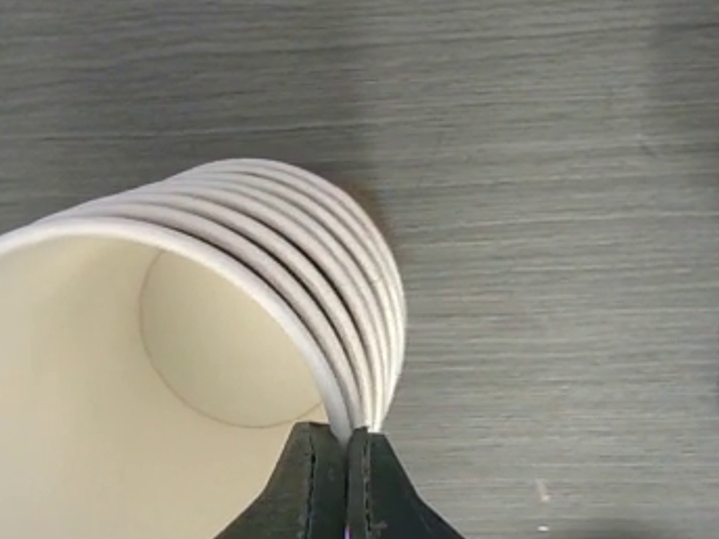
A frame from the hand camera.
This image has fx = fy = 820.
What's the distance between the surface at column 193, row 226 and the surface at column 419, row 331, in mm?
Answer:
Somewhere around 188mm.
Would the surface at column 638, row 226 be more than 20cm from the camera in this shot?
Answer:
yes
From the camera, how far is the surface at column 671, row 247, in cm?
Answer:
Its depth is about 31.5cm.
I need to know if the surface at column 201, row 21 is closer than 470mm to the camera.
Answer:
yes
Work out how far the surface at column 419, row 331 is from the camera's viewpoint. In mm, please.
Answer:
It's about 328mm away.
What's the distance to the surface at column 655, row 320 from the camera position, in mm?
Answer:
Approximately 320mm.
